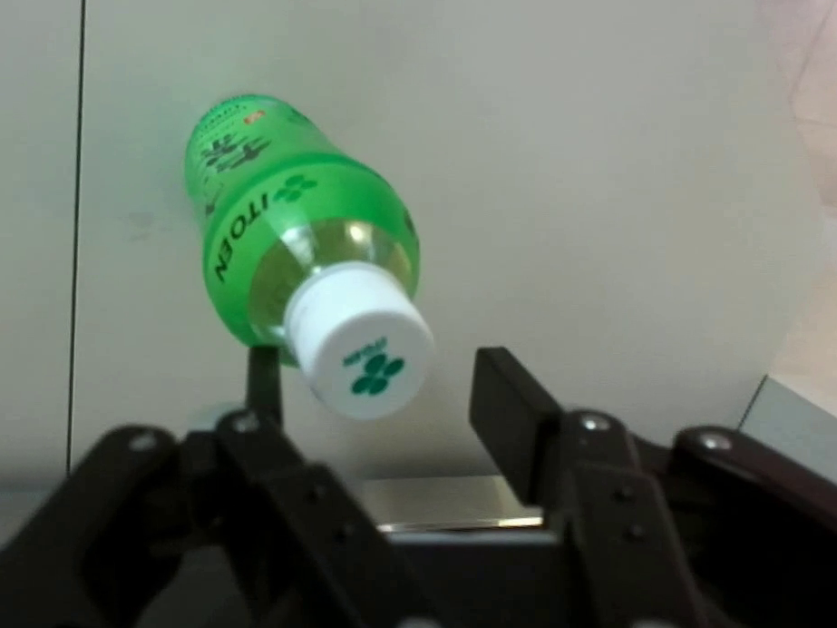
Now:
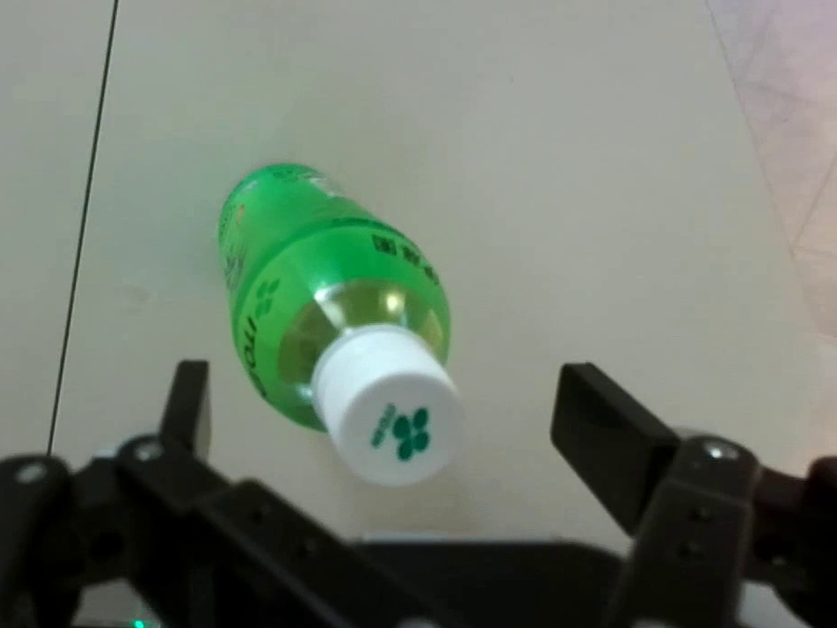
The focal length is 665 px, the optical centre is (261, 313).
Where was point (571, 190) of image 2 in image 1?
[567, 79]
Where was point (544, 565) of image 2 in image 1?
on the gripper
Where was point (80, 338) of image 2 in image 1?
[87, 273]
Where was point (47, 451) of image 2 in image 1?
[67, 387]
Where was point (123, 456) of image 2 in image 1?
on the gripper
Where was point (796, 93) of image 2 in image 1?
out of view
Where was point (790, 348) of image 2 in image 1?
[783, 222]
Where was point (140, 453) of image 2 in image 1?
on the gripper
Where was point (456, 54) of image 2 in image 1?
out of view
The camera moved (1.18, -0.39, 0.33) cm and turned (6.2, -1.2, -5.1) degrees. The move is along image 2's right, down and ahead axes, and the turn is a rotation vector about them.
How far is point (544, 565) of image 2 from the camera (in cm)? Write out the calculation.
Match in image 1: it moves with the camera, so can't triangulate
Depth ≈ 9.1 cm
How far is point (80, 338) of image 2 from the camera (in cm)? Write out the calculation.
Match in image 1: (87, 273)
Lens distortion: small
Corrected for the turn = (87, 273) rotated by (-6.2, 1.2, 5.1) degrees = (103, 330)
Shift in x = 103 - 80 = 23 px
Pixels from centre = 103 - 261 = -158 px
Depth = (focal length × move right - pixels from centre × move ahead) / shift = (665 × 1.18 - (-158) × 0.33) / 23 = (784.7 - (-52.14)) / 23 = 836.84 / 23 = 36.4 cm
